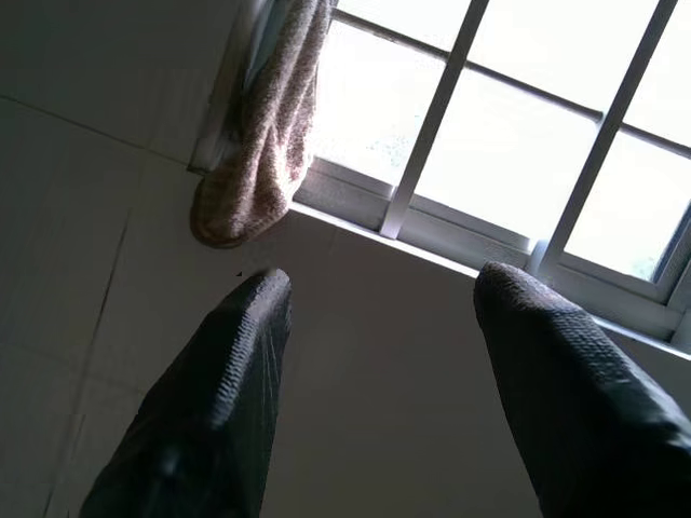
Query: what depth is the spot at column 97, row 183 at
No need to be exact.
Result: Close to 16 in.
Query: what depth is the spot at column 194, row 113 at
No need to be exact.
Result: Close to 16 in.
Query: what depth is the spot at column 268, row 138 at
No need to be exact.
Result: Close to 15 in.
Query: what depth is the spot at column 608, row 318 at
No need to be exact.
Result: Close to 19 in.
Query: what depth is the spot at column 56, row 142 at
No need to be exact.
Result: Close to 16 in.
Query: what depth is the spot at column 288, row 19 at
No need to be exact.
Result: Close to 15 in.
